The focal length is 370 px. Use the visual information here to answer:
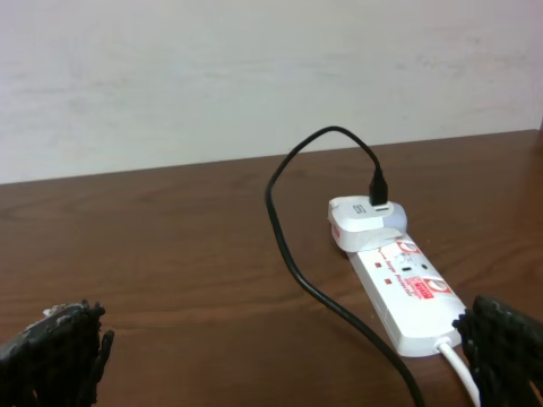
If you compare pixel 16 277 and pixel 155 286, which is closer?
pixel 155 286

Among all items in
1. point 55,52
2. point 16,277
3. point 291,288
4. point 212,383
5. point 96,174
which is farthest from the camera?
point 96,174

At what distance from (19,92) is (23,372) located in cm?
60.0

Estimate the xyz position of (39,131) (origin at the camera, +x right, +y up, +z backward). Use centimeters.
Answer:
(-36.1, 11.2, -56.7)

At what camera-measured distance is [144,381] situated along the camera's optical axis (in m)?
0.278

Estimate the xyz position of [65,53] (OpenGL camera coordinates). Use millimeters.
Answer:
(-294, 214, -519)

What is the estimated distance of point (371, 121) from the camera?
2.071ft

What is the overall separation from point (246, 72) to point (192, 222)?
0.252 m

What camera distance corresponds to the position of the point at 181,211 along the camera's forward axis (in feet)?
1.628

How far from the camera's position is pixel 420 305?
293mm

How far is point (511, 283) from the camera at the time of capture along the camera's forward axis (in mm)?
346

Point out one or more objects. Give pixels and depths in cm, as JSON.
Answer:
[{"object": "socket", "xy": [405, 287], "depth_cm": 31.1}, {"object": "white adapter", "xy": [363, 218], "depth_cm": 35.1}]

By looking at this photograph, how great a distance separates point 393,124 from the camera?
0.640m

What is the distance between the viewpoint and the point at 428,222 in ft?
1.449

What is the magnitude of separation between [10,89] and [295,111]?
1.405 ft

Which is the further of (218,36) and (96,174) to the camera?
(96,174)

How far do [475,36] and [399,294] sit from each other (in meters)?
0.493

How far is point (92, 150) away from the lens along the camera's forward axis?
593mm
